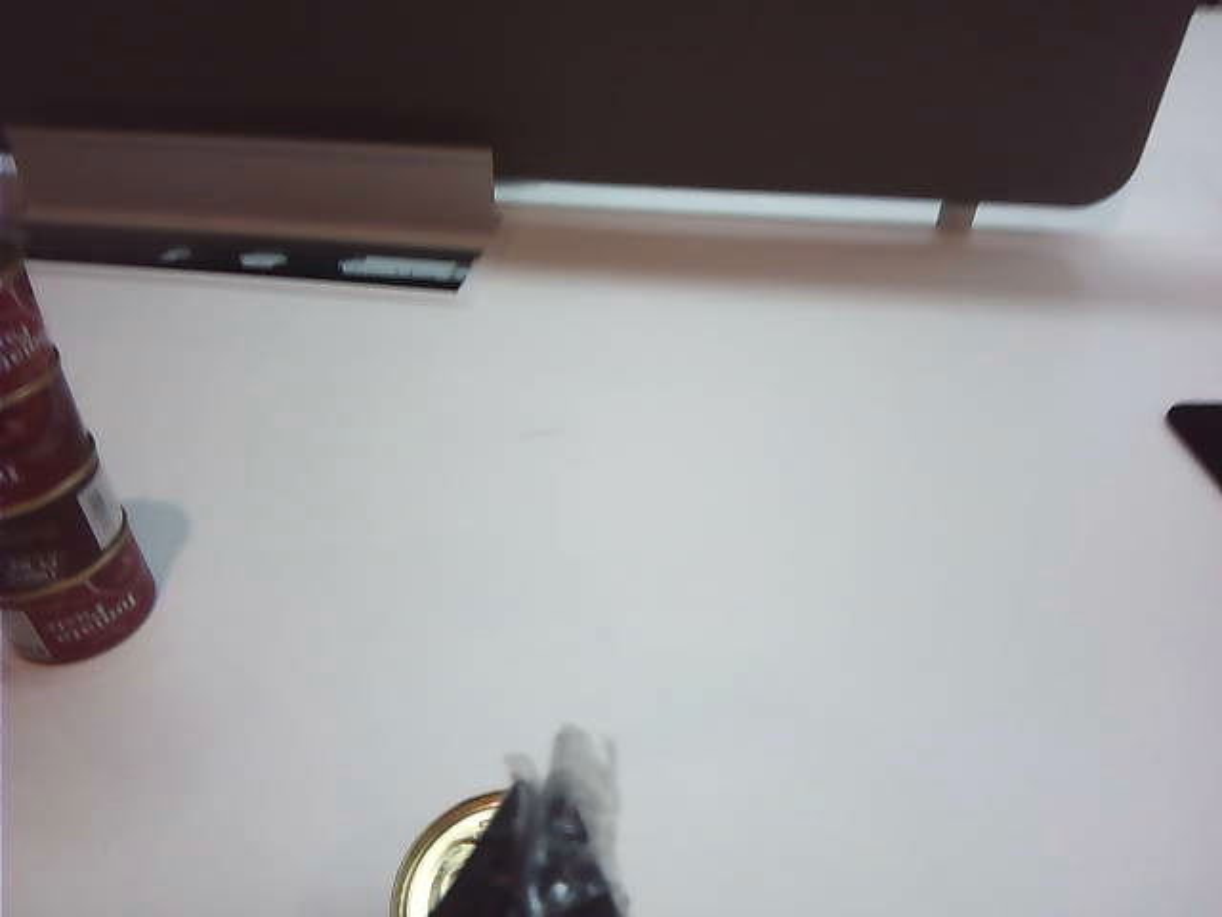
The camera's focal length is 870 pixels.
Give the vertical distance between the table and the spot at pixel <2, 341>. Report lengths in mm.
About 126 mm.
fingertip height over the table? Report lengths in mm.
About 170 mm.
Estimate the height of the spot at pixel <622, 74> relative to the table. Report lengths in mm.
About 100 mm.
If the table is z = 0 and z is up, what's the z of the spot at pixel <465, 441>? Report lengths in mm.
About 0 mm.
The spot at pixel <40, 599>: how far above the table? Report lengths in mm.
About 33 mm.
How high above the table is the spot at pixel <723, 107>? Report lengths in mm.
About 81 mm.
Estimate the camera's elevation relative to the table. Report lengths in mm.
About 258 mm.
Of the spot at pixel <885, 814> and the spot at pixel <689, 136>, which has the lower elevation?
The spot at pixel <885, 814>.
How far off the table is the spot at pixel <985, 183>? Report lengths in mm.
About 39 mm.
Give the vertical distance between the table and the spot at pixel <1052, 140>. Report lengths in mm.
About 69 mm.
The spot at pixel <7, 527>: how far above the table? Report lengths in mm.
About 66 mm.
